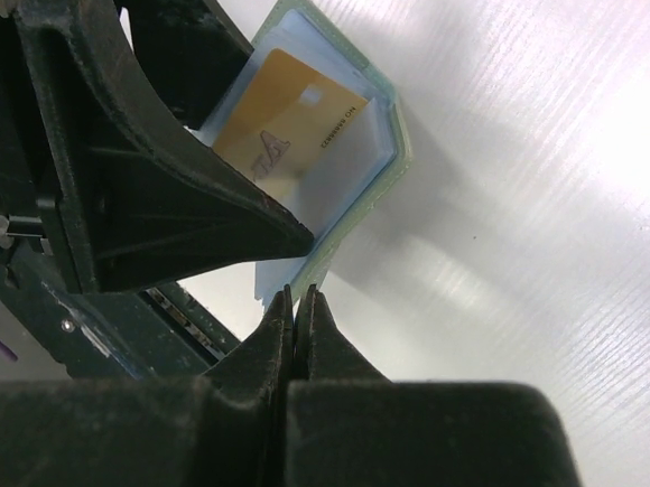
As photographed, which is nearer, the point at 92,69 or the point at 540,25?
the point at 92,69

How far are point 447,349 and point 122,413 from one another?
0.209m

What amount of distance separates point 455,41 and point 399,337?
145mm

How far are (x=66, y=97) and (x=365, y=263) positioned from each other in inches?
6.58

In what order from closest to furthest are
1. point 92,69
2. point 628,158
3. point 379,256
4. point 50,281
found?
point 92,69 < point 628,158 < point 379,256 < point 50,281

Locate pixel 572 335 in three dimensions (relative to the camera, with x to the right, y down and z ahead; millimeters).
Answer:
(110, 41, 195)

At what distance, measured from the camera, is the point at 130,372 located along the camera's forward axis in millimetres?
339

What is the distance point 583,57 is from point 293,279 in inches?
5.73

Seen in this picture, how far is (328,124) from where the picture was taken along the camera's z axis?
19.3cm

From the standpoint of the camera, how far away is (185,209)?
0.139 metres

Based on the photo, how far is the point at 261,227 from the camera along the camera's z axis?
15.5 centimetres

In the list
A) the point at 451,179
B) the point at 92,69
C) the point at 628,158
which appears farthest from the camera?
the point at 451,179

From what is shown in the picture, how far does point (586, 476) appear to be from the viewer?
0.204m

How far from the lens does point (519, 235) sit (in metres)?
0.197

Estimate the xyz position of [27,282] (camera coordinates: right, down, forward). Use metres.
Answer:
(-0.260, 0.034, 0.379)

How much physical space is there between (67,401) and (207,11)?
15.9 centimetres

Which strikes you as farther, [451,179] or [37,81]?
[451,179]

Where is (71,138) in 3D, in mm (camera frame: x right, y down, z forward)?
(-56, -23, 95)

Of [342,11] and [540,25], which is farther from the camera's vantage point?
[342,11]

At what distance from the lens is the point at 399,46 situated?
0.204 meters

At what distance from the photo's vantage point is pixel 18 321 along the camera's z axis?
0.401m

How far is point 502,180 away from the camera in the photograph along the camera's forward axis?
0.195 meters
